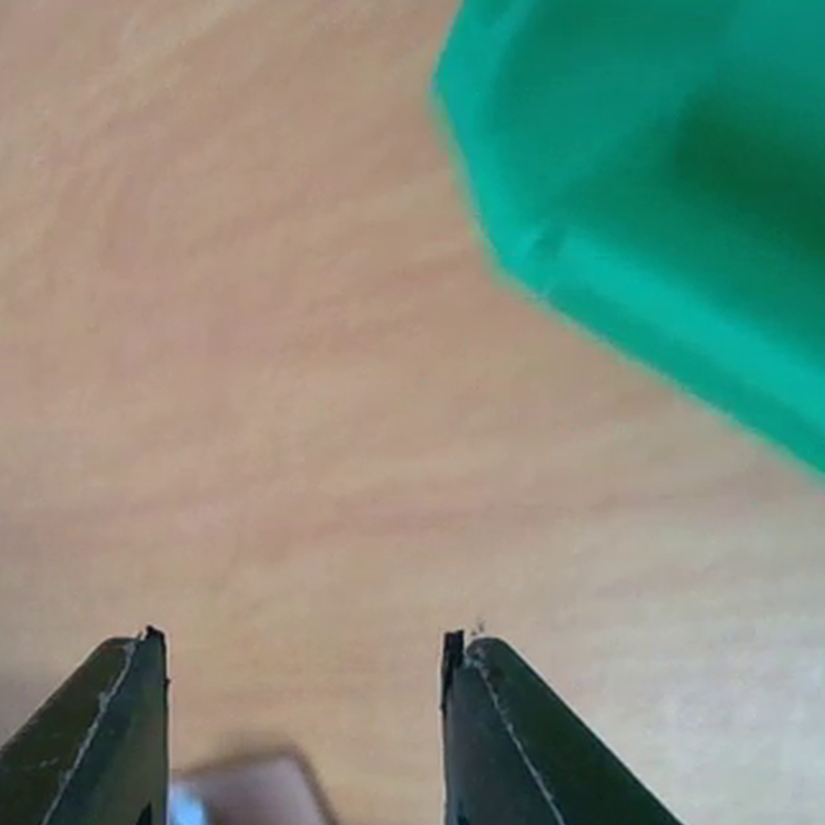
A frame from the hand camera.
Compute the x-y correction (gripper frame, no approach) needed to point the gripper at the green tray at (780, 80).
Go 8.7 cm to the right and 3.3 cm up.

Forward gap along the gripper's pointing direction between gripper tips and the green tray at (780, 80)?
It's 11.5 cm.

